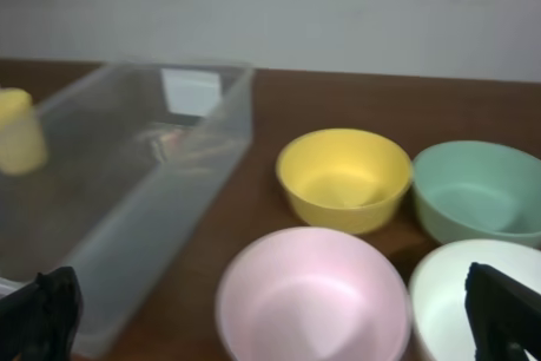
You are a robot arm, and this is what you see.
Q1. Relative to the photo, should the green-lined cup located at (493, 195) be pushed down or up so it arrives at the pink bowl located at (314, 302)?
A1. Down.

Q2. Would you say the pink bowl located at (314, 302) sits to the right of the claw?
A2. Yes.

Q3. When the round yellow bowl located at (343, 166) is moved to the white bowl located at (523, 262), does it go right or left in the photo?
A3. Right.

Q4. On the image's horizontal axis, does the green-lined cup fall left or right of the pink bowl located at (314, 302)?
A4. Right.

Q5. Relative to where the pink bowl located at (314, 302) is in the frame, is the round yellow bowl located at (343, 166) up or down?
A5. Up.

